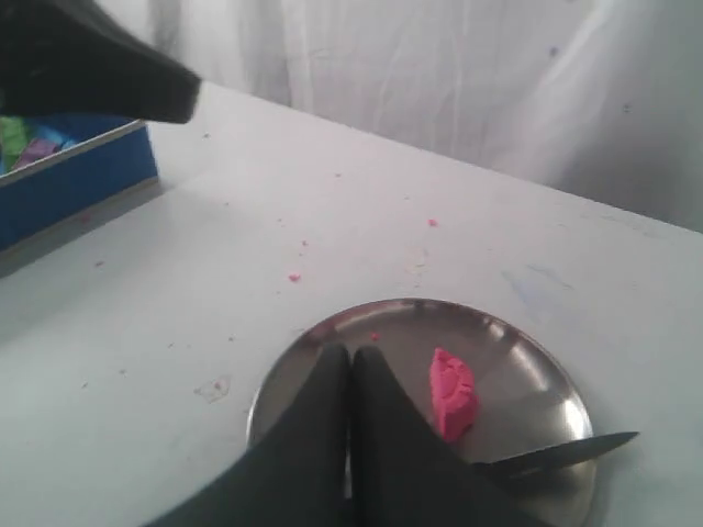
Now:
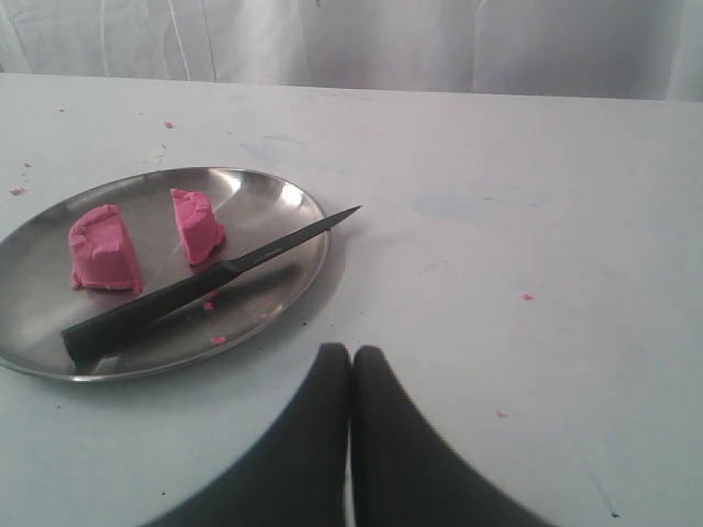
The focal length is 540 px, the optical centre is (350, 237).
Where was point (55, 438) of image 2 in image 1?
out of view
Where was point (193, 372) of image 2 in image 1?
out of view
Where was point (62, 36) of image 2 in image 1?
[351, 75]
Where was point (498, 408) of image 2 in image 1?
out of view
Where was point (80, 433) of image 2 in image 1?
out of view
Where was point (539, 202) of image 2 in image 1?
out of view
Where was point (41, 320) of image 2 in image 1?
hidden
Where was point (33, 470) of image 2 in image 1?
out of view
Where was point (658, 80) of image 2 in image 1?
out of view
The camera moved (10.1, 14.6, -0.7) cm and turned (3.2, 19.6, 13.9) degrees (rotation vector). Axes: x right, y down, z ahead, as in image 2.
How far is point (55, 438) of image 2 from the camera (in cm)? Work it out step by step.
In image 1: out of view, so can't triangulate
Depth ≈ 30.2 cm
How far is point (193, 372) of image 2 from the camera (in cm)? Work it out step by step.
In image 1: out of view, so can't triangulate
Depth ≈ 33.4 cm
